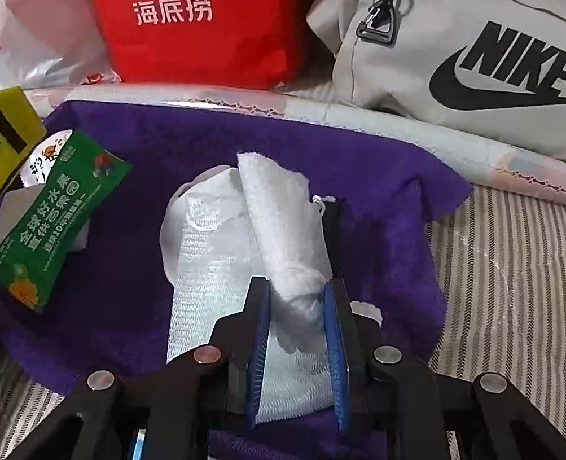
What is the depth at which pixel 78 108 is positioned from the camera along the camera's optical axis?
285 millimetres

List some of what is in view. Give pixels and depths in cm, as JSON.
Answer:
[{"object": "purple towel", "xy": [178, 138], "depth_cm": 26.3}, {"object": "bunched white cloth", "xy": [279, 200], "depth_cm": 14.3}, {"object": "grey Nike bag", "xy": [488, 42], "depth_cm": 19.1}]

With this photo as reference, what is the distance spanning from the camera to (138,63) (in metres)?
0.341

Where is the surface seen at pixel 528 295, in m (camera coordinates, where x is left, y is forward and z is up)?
(-0.162, 0.187, -0.048)

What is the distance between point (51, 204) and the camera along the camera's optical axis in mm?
201

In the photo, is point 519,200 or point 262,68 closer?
point 519,200

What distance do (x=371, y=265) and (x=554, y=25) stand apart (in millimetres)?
230

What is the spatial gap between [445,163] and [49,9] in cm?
44.7

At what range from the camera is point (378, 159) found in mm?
218

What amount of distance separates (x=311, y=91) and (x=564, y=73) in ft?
0.783

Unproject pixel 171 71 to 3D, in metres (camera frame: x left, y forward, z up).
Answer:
(0.123, 0.335, 0.169)

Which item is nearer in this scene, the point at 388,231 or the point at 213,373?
the point at 213,373

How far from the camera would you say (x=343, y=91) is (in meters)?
0.275

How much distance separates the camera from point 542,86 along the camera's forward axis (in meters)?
0.189

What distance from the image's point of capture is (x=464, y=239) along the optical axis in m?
0.218

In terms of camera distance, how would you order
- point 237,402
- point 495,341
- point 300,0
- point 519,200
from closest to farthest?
point 237,402, point 495,341, point 519,200, point 300,0

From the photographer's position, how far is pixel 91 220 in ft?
0.787
